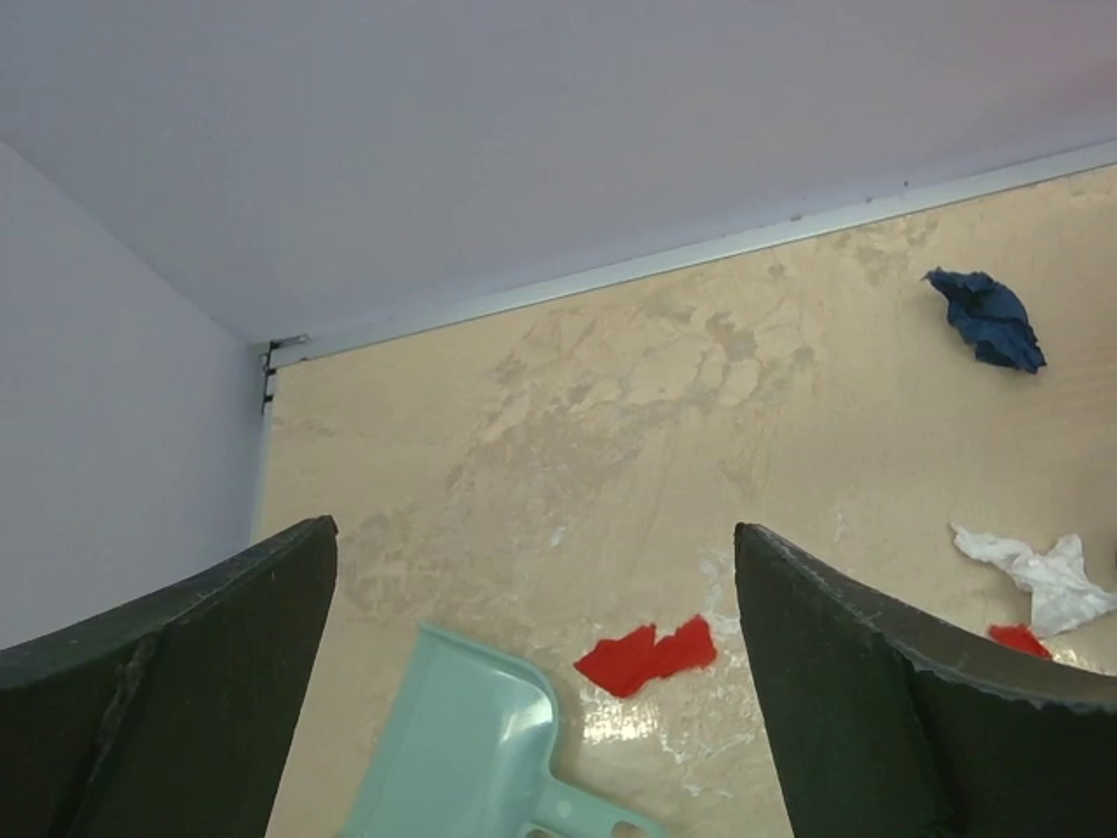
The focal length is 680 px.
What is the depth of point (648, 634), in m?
0.436
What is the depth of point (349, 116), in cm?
44.7
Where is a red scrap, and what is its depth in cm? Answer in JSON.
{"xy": [622, 664], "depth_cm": 43.1}
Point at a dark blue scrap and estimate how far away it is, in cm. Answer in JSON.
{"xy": [986, 313], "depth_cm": 45.5}
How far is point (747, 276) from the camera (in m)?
0.540
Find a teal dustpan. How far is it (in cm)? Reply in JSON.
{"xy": [459, 769], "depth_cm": 42.7}
